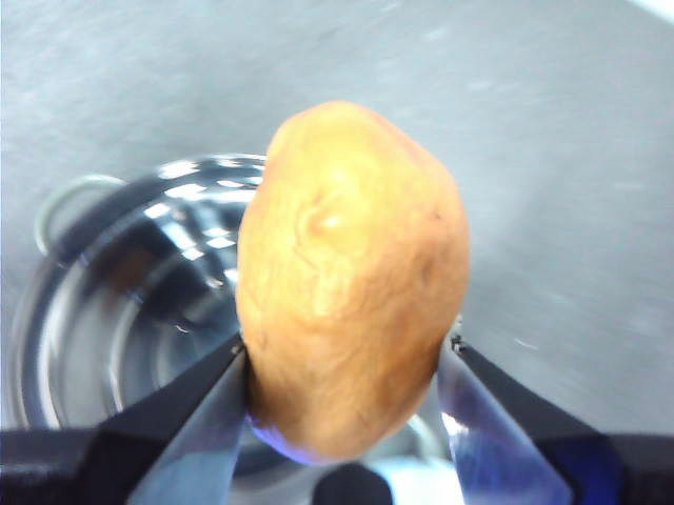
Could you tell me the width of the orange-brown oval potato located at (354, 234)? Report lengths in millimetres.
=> 56 mm
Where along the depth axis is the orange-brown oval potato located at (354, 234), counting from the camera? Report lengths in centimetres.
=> 9.5 cm
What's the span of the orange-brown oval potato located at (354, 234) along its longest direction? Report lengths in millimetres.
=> 83 mm
